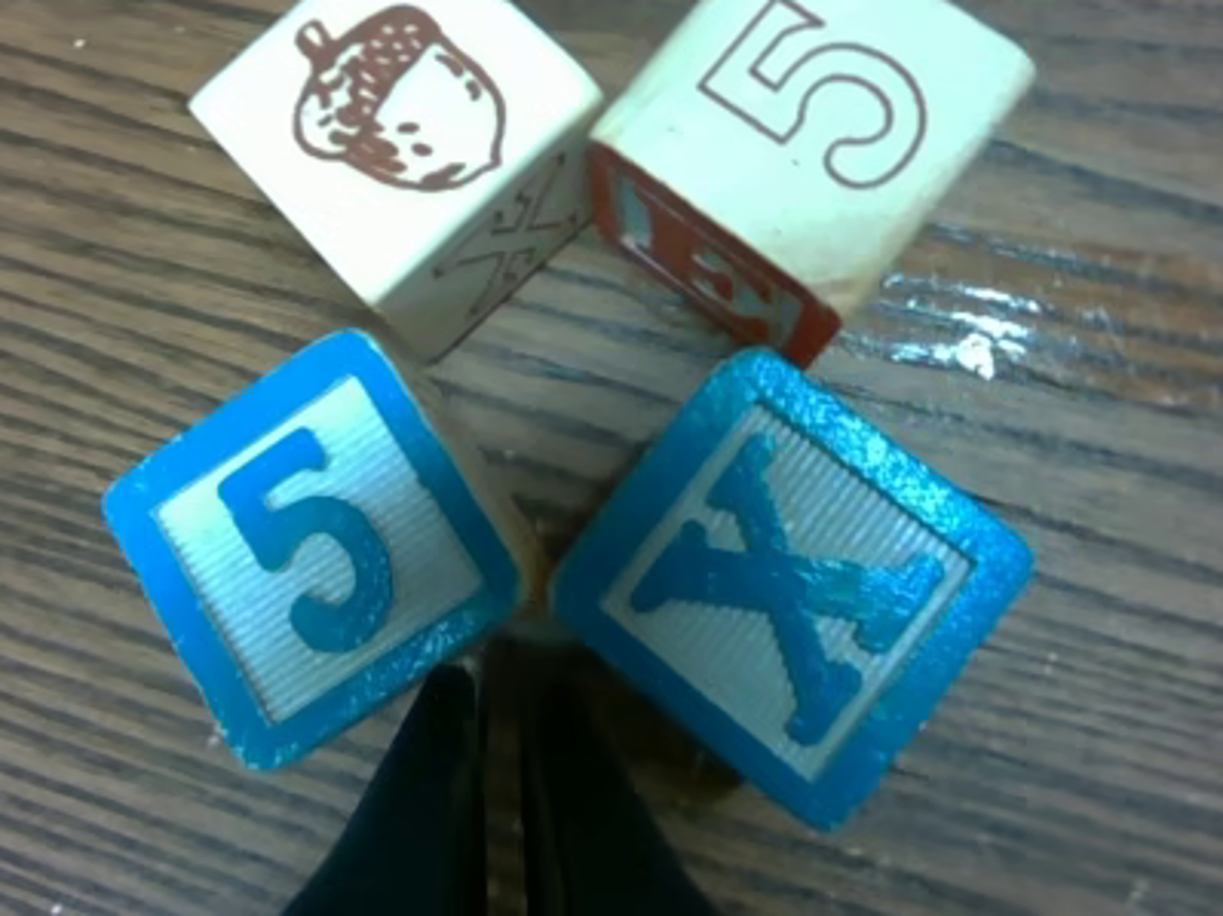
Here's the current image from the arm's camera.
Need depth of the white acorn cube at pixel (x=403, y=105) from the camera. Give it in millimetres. 96 millimetres
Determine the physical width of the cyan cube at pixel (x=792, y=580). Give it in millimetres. 31 millimetres
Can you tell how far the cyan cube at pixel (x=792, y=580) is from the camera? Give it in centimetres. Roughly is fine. 8 centimetres
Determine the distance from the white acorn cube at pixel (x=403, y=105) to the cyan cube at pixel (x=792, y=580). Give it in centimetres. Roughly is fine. 6 centimetres
